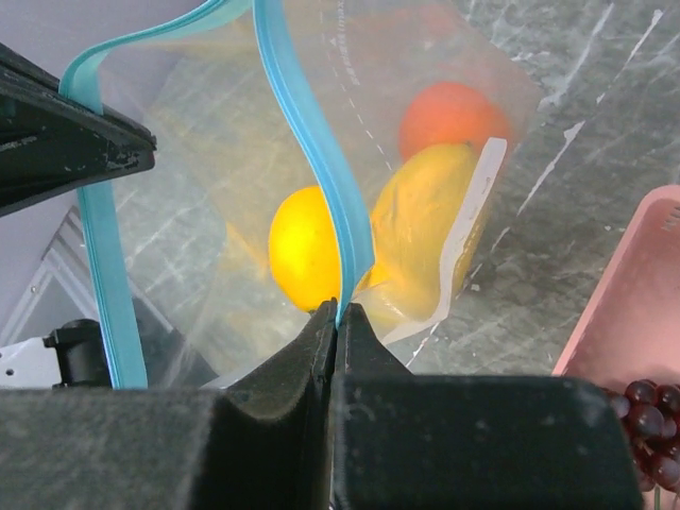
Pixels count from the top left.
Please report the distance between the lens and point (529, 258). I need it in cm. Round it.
40

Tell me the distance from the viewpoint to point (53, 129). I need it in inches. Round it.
6

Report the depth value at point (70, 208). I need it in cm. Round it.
70

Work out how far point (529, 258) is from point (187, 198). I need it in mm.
423

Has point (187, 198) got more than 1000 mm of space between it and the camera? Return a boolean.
false

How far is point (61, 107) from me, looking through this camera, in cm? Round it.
16

